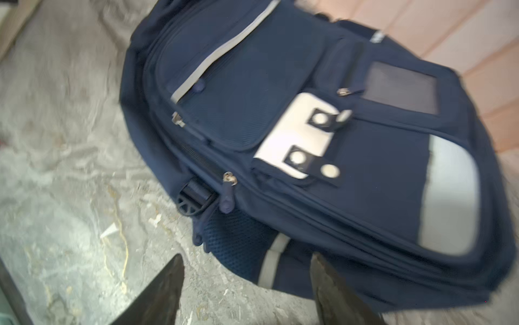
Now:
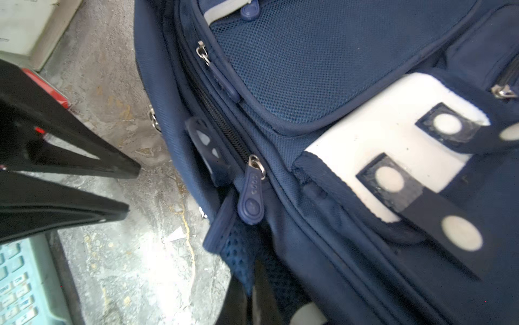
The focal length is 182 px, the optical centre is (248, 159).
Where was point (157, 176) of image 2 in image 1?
[92, 187]
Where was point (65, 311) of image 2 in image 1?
[9, 310]
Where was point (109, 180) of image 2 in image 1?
[45, 197]
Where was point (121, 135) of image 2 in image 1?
[55, 159]
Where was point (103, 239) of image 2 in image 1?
[43, 246]
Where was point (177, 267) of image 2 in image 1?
[112, 254]
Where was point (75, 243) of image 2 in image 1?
[15, 256]
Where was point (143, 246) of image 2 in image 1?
[82, 244]
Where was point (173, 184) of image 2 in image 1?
[106, 191]
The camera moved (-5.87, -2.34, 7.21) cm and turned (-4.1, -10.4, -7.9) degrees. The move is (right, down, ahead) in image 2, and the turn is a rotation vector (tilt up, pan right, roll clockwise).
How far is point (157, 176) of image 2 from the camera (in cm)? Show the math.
Same point in image 1: (92, 187)
Lens distortion: small
Without the rotation = (92, 187) rotated by (4.1, 10.4, 7.9) degrees = (141, 154)
Shift in y = 154 − 176 = -22 px
Pixels from centre = 154 − 159 = -5 px
Depth = (focal length × move down − pixels from centre × move ahead) / shift = (182 × (-2.34) − (-5) × 7.21) / (-22) = (-425.88 − (-36.05)) / (-22) = -389.83 / (-22) = 17.7 cm
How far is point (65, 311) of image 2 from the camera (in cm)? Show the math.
Same point in image 1: (9, 310)
Lens distortion: small, but non-square pixels can throw off triangulation
Depth by eye ≈ 14.3 cm
